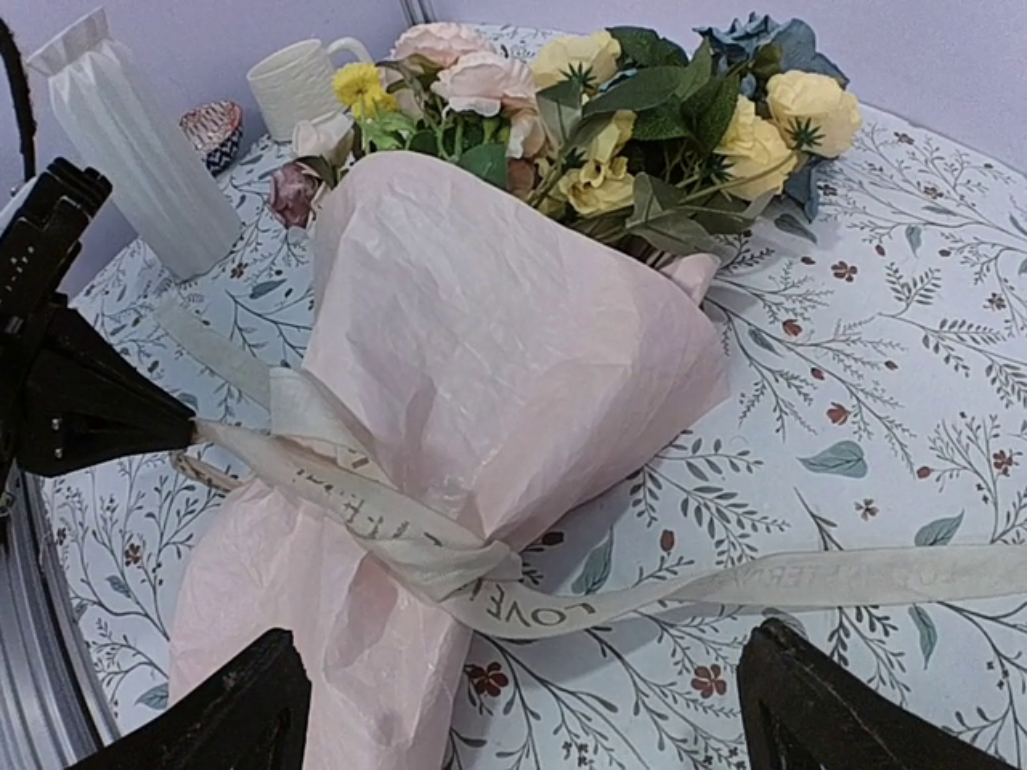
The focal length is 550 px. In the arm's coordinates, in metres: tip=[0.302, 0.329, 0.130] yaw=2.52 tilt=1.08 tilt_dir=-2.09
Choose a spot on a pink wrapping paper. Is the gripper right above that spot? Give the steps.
Pink wrapping paper: at (511, 364)
Spot straight below the gripper: (585, 693)
Error right in the image ≈ -0.012 m
Error up in the image ≈ 0.112 m
Image right, in the arm's axes = (cos(yaw), sin(yaw)) = (cos(2.52), sin(2.52)) = (-0.813, 0.582)
Image up, in the arm's axes = (-sin(yaw), cos(yaw)) = (-0.582, -0.813)
Move = error right × image right + error up × image up = -0.012 × (-0.813, 0.582) + 0.112 × (-0.582, -0.813) = (-0.055, -0.098) m
Target = tip + move = (0.302, 0.329) + (-0.055, -0.098) = (0.247, 0.231) m
Length of the move = √((-0.055)² + (-0.098)²) = 0.112 m
Lined up (within 0.02 m)? 0.112 ≥ 0.02, so no
